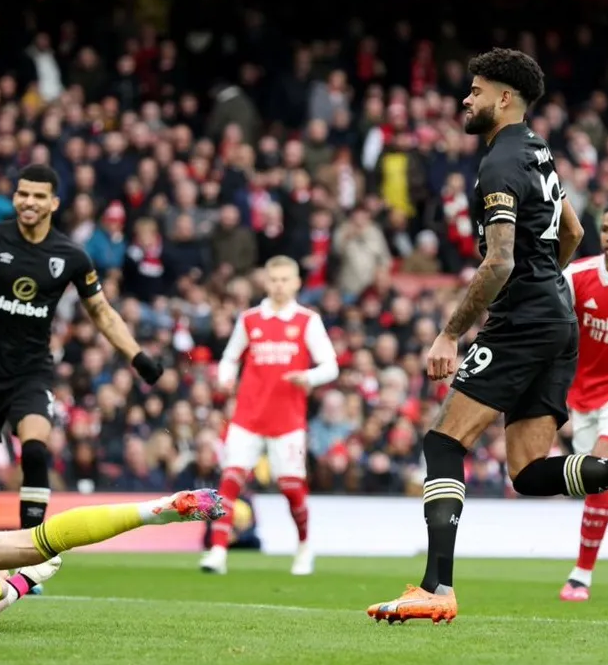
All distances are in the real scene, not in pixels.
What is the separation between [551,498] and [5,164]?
9353mm

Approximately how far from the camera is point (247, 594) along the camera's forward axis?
67.5 ft

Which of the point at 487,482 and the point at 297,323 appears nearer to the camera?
the point at 297,323

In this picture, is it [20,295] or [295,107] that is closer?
[20,295]

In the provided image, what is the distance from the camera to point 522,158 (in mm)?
14858

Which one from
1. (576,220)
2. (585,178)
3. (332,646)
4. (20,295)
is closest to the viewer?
(332,646)

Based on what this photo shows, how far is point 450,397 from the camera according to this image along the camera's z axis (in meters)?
15.1

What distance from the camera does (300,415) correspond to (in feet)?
84.9

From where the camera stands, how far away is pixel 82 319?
120 ft

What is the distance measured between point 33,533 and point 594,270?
299 inches

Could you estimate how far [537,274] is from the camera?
15.2 metres

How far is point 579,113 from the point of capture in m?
49.2

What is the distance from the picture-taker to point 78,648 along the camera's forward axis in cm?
1314

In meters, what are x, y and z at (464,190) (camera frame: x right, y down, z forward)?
(2.08, -1.84, 42.97)

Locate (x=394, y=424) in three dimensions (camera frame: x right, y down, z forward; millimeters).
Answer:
(959, 975, 35124)

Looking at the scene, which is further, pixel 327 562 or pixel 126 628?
pixel 327 562

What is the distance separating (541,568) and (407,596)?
12924mm

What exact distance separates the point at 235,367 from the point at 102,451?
774 cm

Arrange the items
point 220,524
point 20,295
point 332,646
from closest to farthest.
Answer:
point 332,646, point 20,295, point 220,524

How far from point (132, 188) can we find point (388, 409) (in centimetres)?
552

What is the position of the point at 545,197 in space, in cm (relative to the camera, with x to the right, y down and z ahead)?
(110, -62, 1512)

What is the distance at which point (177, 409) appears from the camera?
110 feet

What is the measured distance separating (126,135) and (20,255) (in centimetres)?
2127
